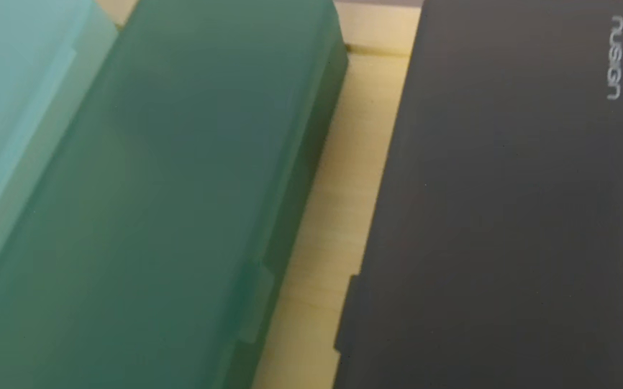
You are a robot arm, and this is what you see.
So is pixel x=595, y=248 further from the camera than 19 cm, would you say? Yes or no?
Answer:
no
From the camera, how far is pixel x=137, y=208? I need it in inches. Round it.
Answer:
around 6 in
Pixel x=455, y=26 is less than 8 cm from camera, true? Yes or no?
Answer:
no
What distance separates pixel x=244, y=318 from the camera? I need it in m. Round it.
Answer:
around 0.14 m
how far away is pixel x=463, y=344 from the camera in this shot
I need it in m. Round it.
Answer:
around 0.11 m
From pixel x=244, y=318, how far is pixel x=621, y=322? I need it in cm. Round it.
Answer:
around 10 cm
